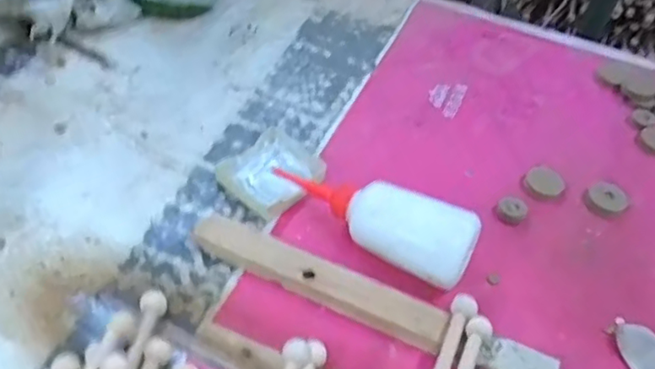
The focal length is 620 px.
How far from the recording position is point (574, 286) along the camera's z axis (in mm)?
513

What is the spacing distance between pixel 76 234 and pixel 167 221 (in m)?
0.073

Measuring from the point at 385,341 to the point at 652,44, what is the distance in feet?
3.913

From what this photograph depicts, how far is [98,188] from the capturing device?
0.544 metres

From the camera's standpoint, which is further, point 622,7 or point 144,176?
point 622,7

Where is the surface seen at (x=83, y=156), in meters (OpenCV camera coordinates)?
(-0.222, -0.025, 0.564)

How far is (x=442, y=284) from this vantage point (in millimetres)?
477

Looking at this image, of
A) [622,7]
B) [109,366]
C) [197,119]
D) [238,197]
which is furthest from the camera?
[622,7]

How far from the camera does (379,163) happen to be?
601 millimetres

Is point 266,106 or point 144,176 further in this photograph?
point 266,106

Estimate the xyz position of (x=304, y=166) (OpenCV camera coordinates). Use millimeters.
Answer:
(-21, -16, 573)

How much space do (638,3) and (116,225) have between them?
47.94 inches

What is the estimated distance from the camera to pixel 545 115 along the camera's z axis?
2.127 ft

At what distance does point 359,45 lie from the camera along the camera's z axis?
0.713 meters

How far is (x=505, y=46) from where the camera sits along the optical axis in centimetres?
73.0

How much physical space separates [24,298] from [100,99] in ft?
0.746

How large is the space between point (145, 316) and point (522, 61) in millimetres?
500

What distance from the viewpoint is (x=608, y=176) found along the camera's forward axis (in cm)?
58.4

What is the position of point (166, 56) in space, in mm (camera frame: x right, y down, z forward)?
(-173, -138, 669)

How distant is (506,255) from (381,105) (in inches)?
8.15

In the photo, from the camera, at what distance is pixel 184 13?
0.698 meters

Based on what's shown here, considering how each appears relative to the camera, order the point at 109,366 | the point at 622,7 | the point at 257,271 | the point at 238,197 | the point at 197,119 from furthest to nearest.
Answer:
the point at 622,7 > the point at 197,119 > the point at 238,197 > the point at 257,271 > the point at 109,366

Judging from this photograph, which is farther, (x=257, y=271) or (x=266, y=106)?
(x=266, y=106)
